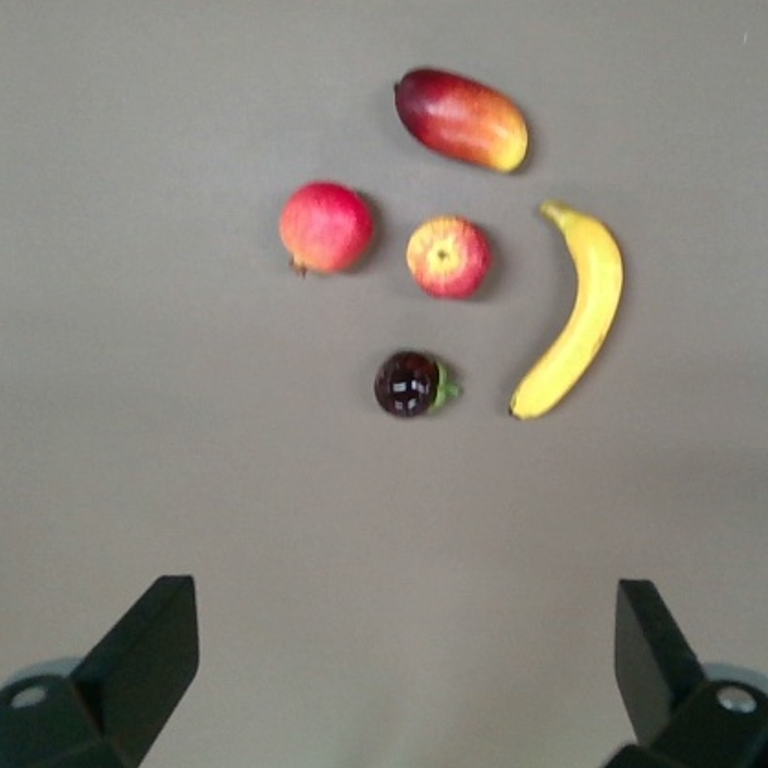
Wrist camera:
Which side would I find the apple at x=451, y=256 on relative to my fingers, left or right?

Right.

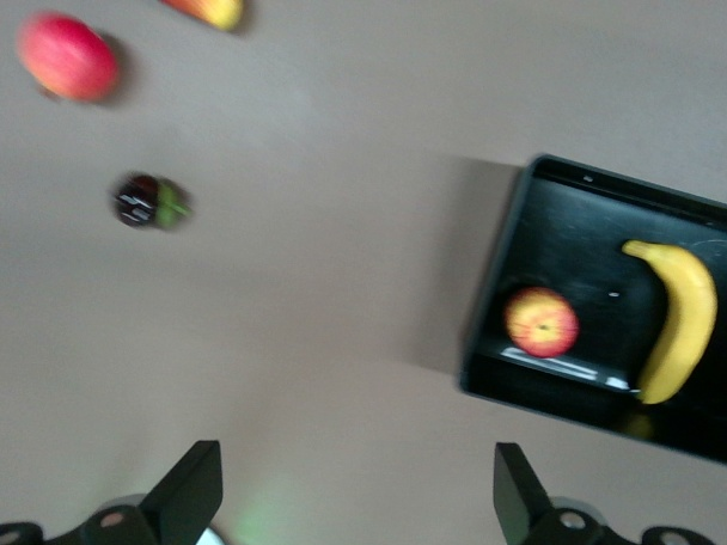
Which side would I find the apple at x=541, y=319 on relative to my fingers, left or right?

Right.

